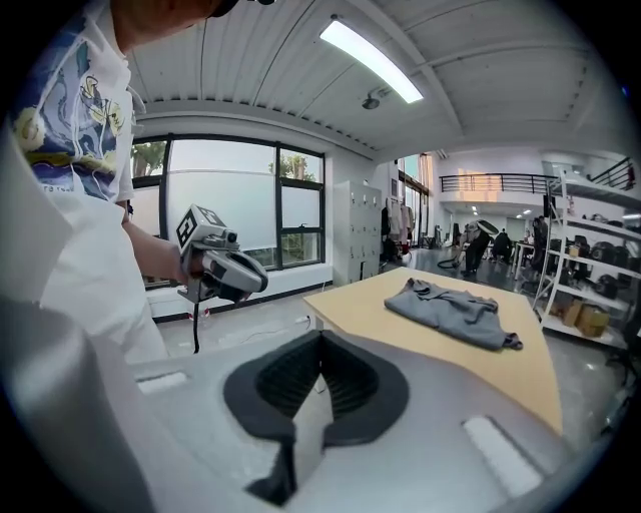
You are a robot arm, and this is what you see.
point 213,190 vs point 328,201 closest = point 213,190
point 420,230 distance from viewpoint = 5.54 m
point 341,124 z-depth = 2.11 m
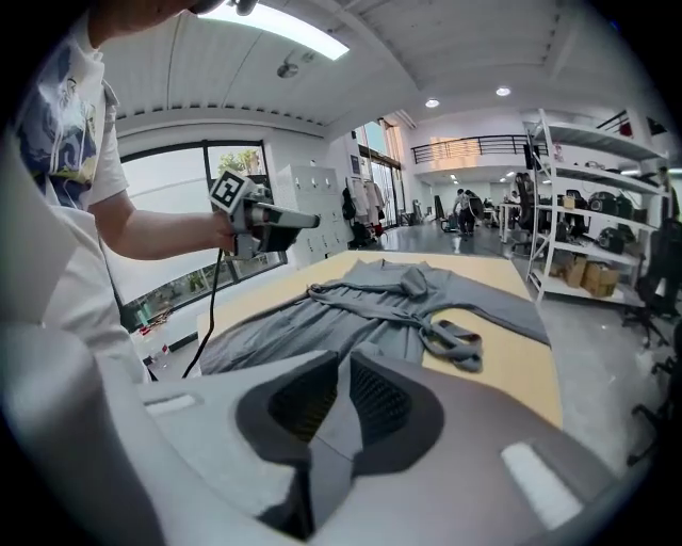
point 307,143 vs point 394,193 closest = point 307,143
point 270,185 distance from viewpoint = 2.34 m
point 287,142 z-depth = 2.17 m
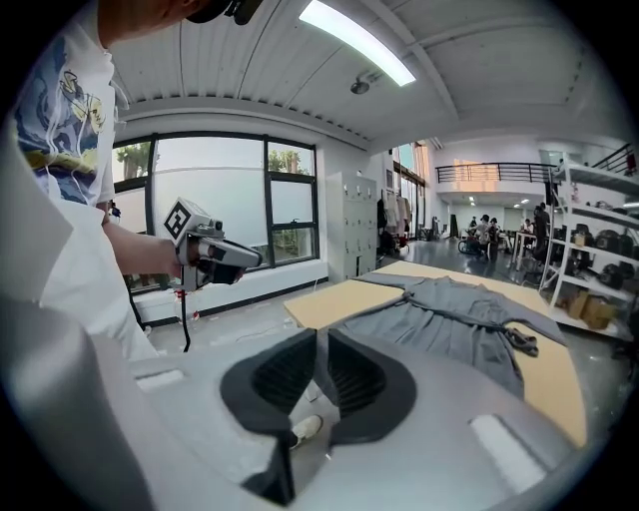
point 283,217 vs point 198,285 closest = point 198,285
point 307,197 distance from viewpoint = 2.64 m
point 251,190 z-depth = 2.08 m
